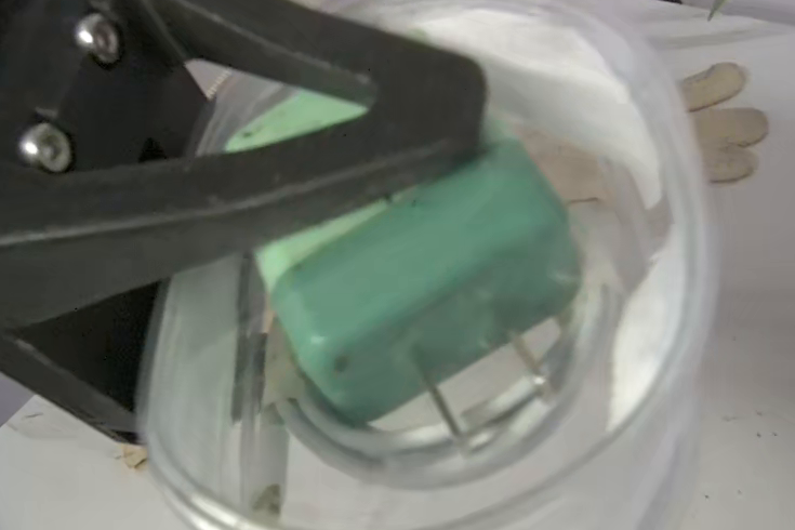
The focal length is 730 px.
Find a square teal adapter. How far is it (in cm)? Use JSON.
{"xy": [408, 288], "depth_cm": 9.7}
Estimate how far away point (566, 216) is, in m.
0.10
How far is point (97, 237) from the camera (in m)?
0.10
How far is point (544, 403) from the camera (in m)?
0.10
